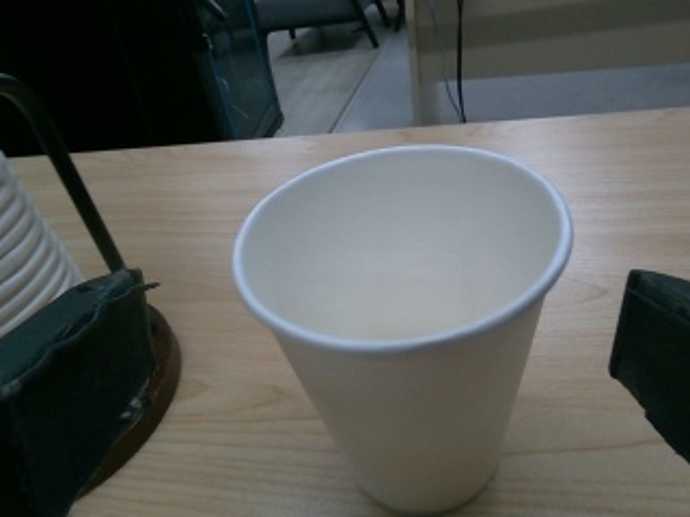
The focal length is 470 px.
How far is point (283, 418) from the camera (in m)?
0.176
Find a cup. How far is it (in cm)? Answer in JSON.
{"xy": [404, 248], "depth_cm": 15.0}
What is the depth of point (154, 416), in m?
0.182
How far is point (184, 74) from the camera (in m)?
1.300
